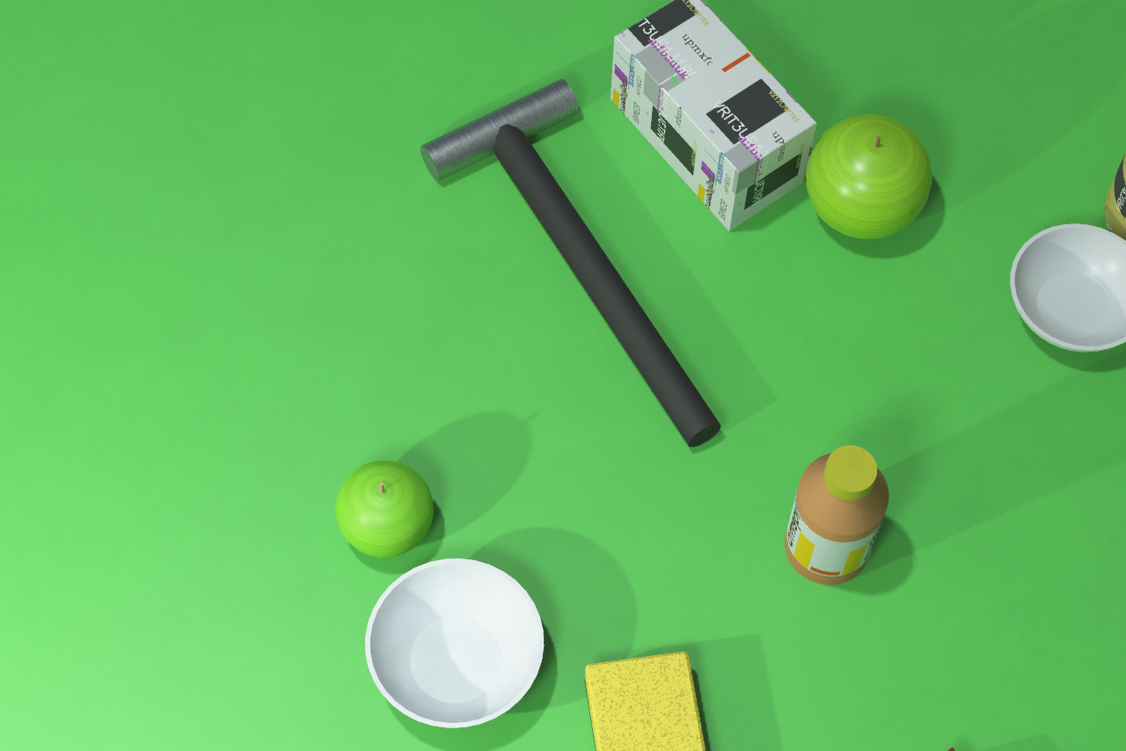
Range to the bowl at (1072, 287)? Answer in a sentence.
The bowl at (1072, 287) appears at a camera distance of 5.0ft.
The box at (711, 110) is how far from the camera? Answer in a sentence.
The estimated depth of the box at (711, 110) from the camera is 4.9ft.
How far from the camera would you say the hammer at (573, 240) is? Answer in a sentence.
Relative to the camera, the hammer at (573, 240) sits at a depth of 4.9ft.
